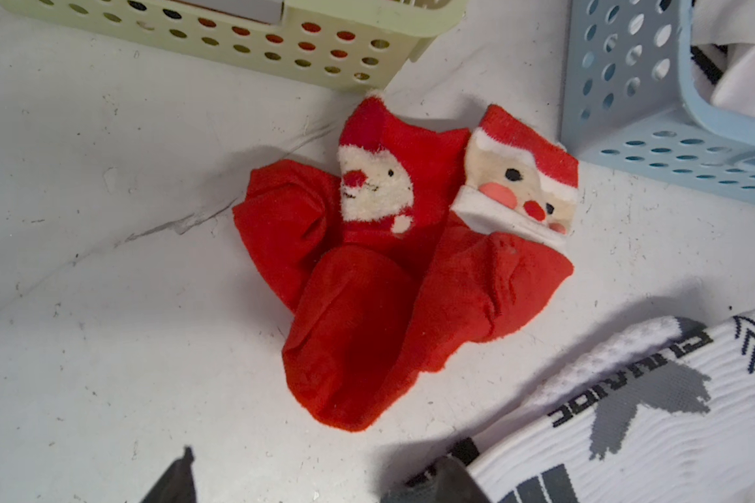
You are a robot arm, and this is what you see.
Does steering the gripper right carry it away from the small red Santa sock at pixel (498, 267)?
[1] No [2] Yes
1

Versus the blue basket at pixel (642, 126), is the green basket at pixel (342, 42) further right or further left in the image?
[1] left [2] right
1

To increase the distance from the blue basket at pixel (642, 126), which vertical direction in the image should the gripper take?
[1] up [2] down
2

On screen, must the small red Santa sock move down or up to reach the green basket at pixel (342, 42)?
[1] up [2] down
1

